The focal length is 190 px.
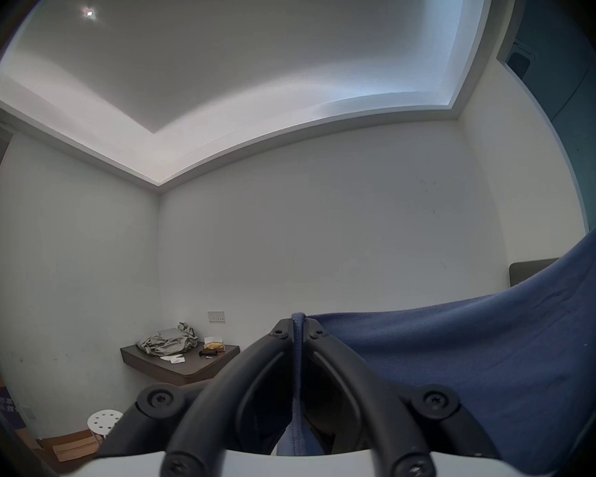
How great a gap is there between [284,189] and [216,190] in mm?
684

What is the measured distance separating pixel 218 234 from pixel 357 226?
1.132 metres

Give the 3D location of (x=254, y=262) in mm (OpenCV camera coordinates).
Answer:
(-334, 185, 1469)

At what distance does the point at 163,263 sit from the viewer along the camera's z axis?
172.6cm

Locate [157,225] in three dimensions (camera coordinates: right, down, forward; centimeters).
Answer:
(-159.5, -15.0, 184.5)

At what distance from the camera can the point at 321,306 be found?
1.297 m

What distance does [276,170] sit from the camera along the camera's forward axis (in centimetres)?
154.8

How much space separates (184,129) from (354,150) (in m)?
1.543

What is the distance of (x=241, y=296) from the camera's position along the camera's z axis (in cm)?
145.6

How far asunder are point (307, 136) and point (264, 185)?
1.812ft

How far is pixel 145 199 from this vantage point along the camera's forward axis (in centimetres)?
170.1

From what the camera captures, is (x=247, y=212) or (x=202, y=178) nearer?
(x=247, y=212)

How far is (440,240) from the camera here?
1.158 metres

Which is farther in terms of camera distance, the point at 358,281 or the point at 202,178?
the point at 202,178

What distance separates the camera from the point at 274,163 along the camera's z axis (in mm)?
1566

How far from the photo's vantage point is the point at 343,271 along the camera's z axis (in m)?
1.298

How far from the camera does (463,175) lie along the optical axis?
116.3cm

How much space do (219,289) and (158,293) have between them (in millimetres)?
846

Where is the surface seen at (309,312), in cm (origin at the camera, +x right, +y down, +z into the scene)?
(8.2, 52.0, 131.2)

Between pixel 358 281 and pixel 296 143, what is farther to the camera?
pixel 296 143

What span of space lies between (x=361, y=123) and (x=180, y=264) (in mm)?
2074
